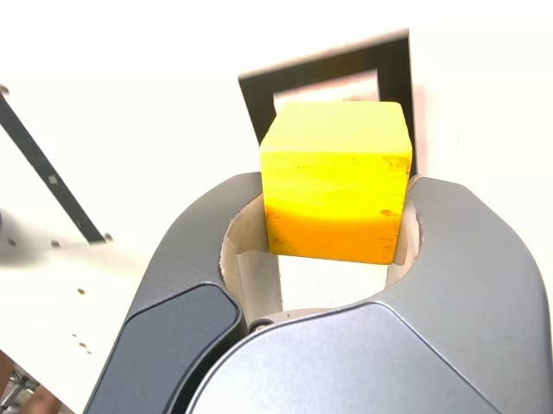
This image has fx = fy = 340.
Work out how far the yellow cube at (337, 181) is from the camera's viewpoint. (in millimeters)
Answer:
91 mm
Work out how far the spot at pixel (20, 50) is from the camera's viewpoint. (in millimeters)
Answer:
217 mm
Work out how far the spot at pixel (30, 84) is from the camera's viewpoint. (in millimeters)
Answer:
230 mm
Work out how far the spot at pixel (549, 250) is from the camera's viewpoint. (in millimeters)
Answer:
233 mm
